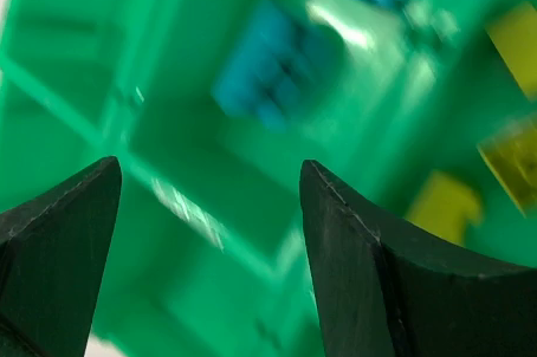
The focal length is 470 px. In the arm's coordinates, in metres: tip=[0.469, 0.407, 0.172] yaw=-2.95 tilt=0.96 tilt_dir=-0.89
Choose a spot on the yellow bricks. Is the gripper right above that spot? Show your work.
Yellow bricks: pixel (534, 44)
Going straight down, the gripper lands at: (350, 131)
Error right in the picture ≈ 0.086 m
Error up in the picture ≈ 0.042 m
Picture right, in the arm's axes = (cos(yaw), sin(yaw)) = (cos(-2.95), sin(-2.95)) = (-0.982, -0.190)
Picture up, in the arm's axes = (-sin(yaw), cos(yaw)) = (0.190, -0.982)
Move = error right × picture right + error up × picture up = 0.086 × (-0.982, -0.190) + 0.042 × (0.190, -0.982) = (-0.076, -0.058) m
New position = tip + move = (0.469, 0.407) + (-0.076, -0.058) = (0.393, 0.349) m
Length of the move = √((-0.076)² + (-0.058)²) = 0.096 m
Lined up (within 0.02 m)? 0.096 ≥ 0.02, so no
